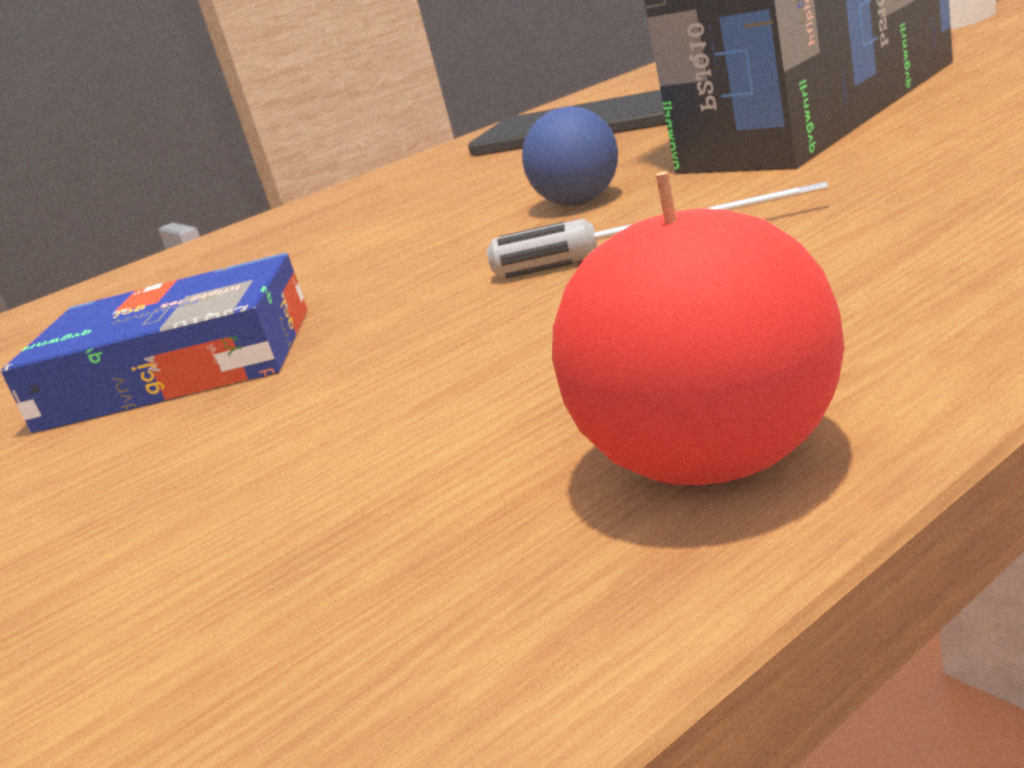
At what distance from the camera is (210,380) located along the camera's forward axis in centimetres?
34.7

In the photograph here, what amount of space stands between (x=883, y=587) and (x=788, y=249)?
0.218ft

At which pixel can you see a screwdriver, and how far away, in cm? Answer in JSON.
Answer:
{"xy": [582, 239], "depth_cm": 36.8}

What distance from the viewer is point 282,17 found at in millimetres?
2503

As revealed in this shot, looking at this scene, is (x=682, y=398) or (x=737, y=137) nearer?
(x=682, y=398)

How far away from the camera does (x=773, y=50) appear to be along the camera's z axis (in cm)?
40.1

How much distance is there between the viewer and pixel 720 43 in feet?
1.360

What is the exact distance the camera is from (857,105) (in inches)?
17.80

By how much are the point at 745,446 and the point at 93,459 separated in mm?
217

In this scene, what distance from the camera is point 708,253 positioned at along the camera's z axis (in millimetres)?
191

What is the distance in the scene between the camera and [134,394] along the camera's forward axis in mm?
348

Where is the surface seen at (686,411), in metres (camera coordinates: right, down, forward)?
(0.033, 0.005, 0.189)

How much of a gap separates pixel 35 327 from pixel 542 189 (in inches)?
10.26

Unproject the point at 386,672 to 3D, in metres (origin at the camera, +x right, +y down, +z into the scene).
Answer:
(-0.023, 0.053, 0.186)

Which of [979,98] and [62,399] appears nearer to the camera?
[62,399]

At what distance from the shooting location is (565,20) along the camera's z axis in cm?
482.4

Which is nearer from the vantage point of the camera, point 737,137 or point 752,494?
point 752,494

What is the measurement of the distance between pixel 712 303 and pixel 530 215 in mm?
280
